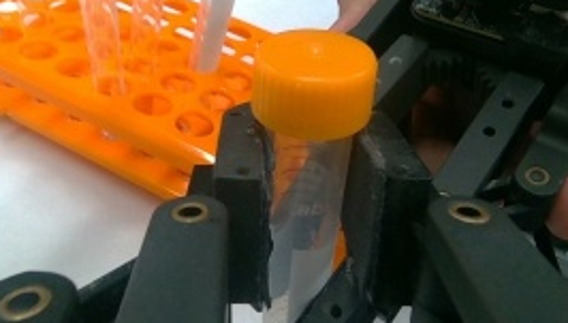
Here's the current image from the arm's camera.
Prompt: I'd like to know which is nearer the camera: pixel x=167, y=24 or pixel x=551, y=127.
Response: pixel x=551, y=127

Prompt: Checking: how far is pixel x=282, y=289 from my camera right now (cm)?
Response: around 9.9 cm

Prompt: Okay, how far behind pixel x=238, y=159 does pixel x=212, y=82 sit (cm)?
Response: around 15.1 cm

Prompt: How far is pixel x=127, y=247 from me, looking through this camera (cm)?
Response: around 21.0 cm

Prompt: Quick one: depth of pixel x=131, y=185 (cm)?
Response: around 23.7 cm

